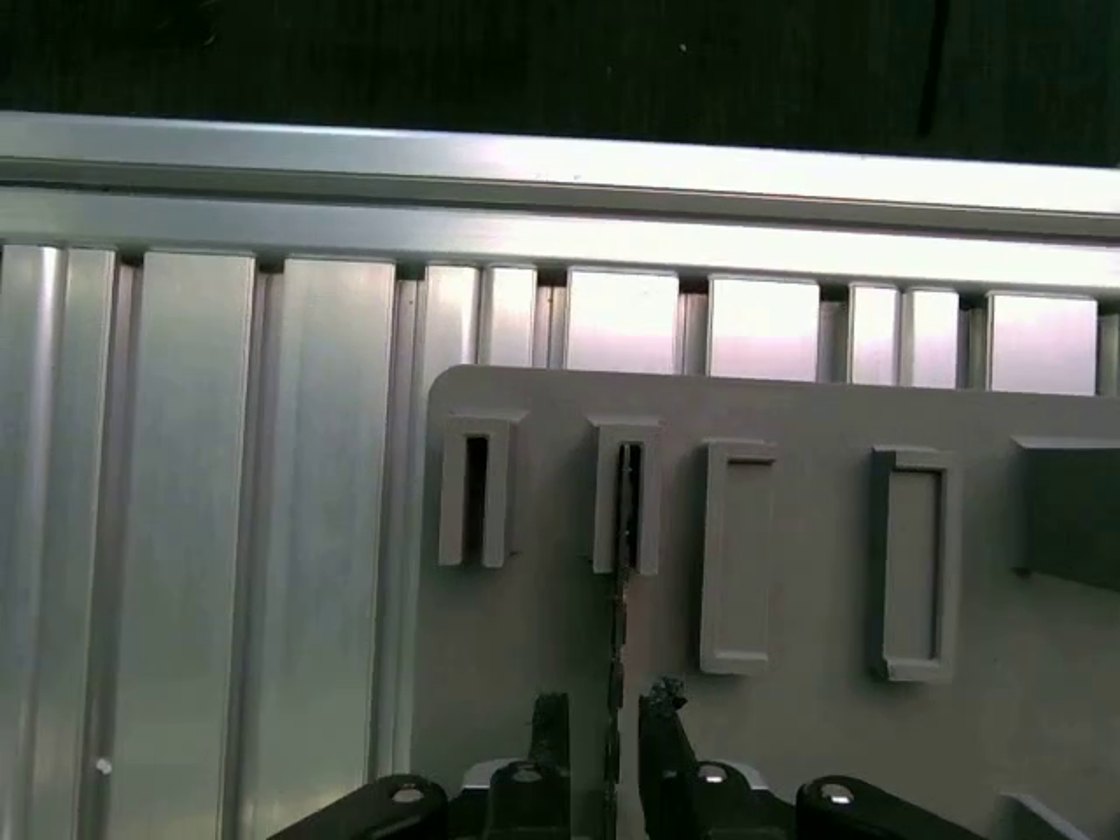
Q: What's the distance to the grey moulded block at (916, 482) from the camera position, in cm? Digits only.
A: 17.6
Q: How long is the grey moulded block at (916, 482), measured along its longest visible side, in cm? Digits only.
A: 5.9
